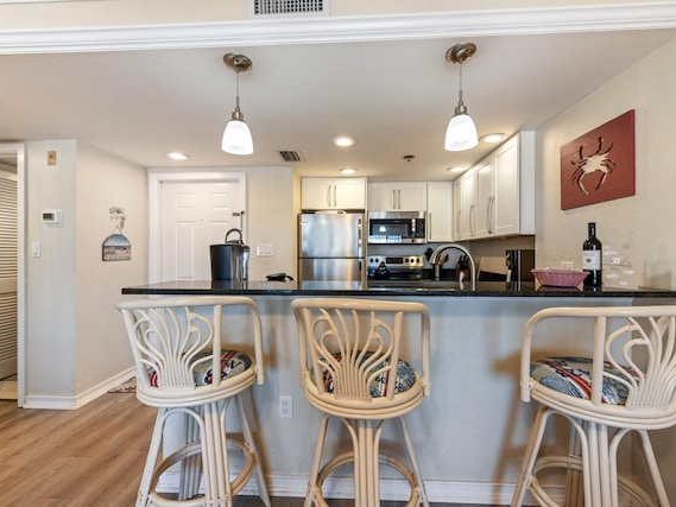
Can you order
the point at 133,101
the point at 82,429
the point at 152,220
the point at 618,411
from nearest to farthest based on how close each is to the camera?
the point at 618,411 → the point at 133,101 → the point at 82,429 → the point at 152,220

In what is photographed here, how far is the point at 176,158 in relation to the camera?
2.91 m

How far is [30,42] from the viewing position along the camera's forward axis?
1.35 metres

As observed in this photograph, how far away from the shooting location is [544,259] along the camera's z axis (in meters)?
2.07

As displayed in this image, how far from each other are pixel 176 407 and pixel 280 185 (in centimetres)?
235

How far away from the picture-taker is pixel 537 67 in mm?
1411

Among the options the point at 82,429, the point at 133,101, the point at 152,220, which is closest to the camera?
the point at 133,101

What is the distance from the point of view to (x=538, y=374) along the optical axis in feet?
3.44

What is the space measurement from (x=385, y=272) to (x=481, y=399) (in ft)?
8.01

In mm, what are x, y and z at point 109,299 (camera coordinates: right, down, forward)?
(-1996, 406, 2763)

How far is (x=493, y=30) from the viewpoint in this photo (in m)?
1.21

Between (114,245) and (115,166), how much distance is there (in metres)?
0.71

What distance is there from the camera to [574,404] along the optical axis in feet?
3.00

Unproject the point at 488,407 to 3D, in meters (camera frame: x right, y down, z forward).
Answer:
(0.70, 0.72, 1.41)

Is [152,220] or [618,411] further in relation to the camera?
[152,220]

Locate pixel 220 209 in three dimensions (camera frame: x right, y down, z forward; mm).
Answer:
(-1224, -460, 3257)

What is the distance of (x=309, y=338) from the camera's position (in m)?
0.99

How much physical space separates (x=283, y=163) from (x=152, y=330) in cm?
223

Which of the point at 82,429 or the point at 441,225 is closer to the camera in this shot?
the point at 82,429

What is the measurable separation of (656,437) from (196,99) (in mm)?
2761

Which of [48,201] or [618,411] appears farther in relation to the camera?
[48,201]

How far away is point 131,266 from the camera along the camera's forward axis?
304 centimetres

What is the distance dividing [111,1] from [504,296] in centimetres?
203
